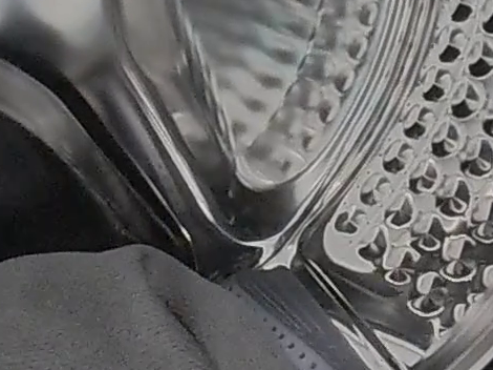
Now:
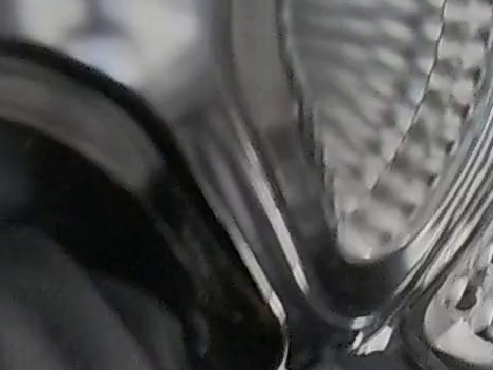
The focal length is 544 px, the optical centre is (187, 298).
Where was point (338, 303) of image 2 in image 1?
[241, 227]
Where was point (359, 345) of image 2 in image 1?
[264, 262]
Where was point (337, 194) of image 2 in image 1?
[232, 130]
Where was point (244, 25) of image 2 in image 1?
out of view
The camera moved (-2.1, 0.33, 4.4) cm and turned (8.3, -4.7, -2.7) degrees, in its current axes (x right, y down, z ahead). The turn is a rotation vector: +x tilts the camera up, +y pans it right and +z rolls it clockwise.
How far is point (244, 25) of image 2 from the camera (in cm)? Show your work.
In image 1: out of view, so can't triangulate
Depth by eye ≈ 21.6 cm
